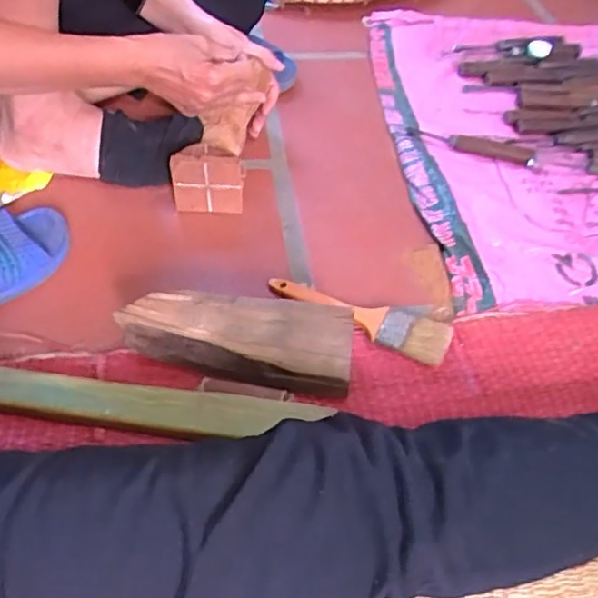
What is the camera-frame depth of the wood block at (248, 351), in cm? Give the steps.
Edges: (114, 319), (351, 354)
True span across the view: about 20.9 cm
Span in pixels = sqrt((351 - 114)^2 + (354 - 319)^2) = 240 px
Focal length: about 620 px
Distance = focal length * true span / span in pixels = 620 * 20.9 / 240 = 54.0 cm
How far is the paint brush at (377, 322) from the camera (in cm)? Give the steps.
Edges: (269, 279), (444, 357)
True span across the view: about 18.4 cm
Span in pixels = sqrt((444 - 269)^2 + (357 - 279)^2) = 192 px
Distance = focal length * true span / span in pixels = 620 * 18.4 / 192 = 59.4 cm
